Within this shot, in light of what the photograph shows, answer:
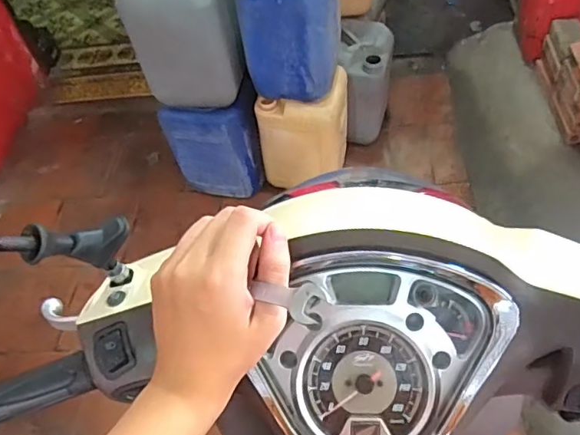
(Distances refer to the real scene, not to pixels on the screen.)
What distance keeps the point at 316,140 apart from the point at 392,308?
1.247 meters

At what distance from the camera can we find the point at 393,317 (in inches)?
14.10

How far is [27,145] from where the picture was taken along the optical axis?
2.103 meters

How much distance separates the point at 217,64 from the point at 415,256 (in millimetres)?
1194

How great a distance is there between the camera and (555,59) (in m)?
1.801

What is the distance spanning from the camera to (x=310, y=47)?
52.95 inches

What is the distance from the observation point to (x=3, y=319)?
5.958ft

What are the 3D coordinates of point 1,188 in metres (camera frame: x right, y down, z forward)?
(-1.098, -0.110, 2.013)

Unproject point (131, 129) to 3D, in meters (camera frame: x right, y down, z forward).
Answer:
(-0.637, -0.355, 2.106)

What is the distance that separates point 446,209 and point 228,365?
206 mm

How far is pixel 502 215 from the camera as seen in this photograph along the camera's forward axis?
1675mm

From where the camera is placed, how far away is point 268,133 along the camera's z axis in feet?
5.281

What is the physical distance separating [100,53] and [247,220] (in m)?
2.493

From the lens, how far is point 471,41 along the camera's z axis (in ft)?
7.193

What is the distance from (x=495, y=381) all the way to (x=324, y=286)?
0.434 feet

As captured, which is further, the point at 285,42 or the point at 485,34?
the point at 485,34

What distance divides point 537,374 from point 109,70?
2449mm

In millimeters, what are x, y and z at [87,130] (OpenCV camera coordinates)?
(-820, -352, 2133)

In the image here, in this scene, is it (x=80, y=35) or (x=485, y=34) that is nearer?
(x=485, y=34)

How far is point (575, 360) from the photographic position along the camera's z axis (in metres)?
0.338

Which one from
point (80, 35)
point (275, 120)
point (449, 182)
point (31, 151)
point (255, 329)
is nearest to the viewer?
point (255, 329)

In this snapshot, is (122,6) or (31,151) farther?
(31,151)

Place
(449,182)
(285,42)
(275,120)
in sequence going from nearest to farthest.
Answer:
(285,42)
(275,120)
(449,182)
